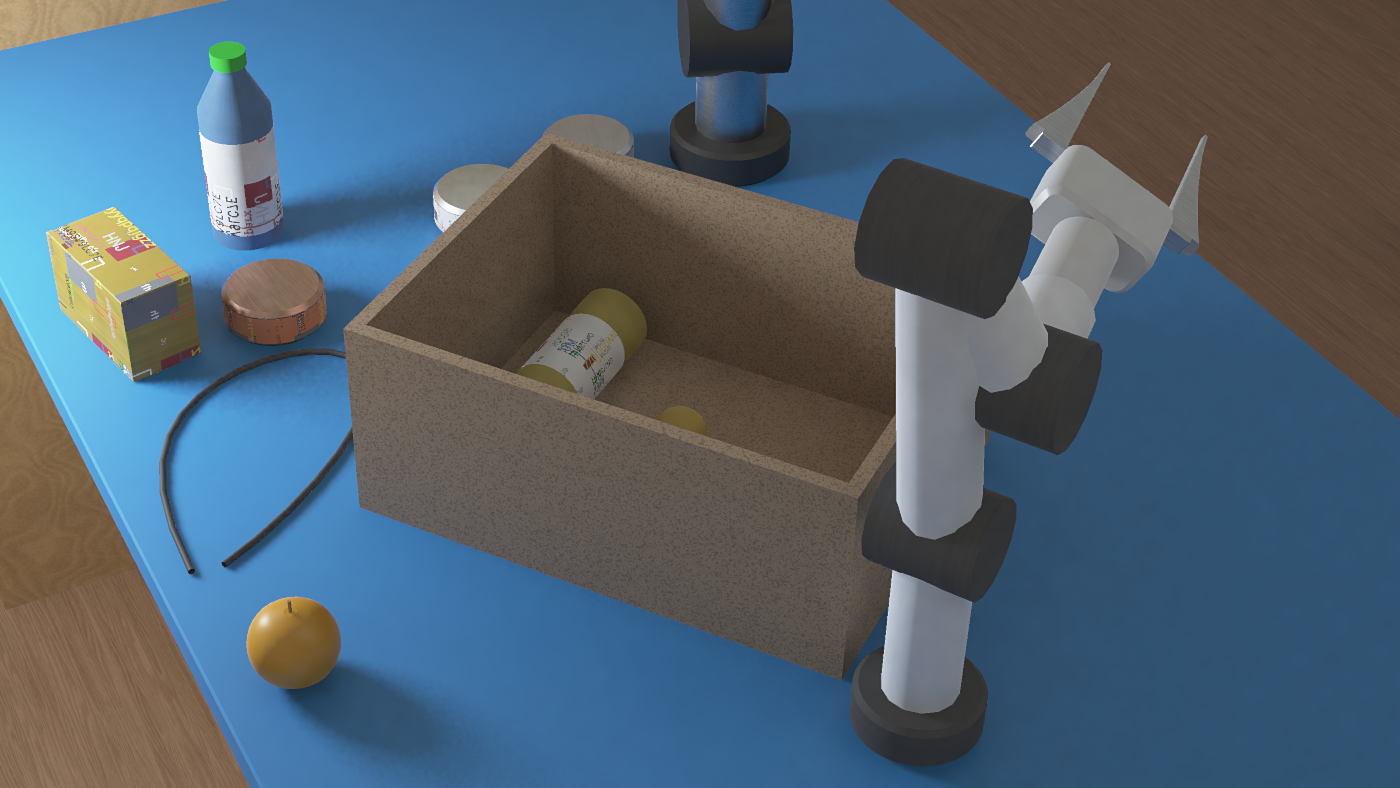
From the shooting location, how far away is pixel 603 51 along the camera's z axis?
2.28 meters

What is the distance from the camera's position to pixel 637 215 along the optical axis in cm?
182.5

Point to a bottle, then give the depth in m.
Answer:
[239, 154], 1.928 m

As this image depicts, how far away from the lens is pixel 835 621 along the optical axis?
5.131 feet

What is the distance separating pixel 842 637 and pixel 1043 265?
318mm

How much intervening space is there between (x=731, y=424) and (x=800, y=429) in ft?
0.18

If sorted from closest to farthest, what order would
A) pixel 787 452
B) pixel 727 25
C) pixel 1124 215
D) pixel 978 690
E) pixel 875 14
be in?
pixel 1124 215, pixel 978 690, pixel 787 452, pixel 727 25, pixel 875 14

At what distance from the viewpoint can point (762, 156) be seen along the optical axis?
6.800 feet

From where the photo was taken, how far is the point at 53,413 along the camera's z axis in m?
2.53

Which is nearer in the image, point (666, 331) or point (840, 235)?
point (840, 235)

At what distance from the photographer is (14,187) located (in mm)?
2058

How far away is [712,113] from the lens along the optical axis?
2.07 metres

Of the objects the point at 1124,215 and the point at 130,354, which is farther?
the point at 130,354

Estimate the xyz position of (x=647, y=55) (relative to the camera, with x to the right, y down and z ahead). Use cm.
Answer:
(-5.3, -34.0, 227.3)

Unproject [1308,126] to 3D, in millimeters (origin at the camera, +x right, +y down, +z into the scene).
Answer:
(962, -423, 3575)

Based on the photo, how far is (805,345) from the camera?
1823 mm

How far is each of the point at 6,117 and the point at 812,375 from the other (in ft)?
2.79

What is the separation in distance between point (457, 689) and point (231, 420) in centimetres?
35.6
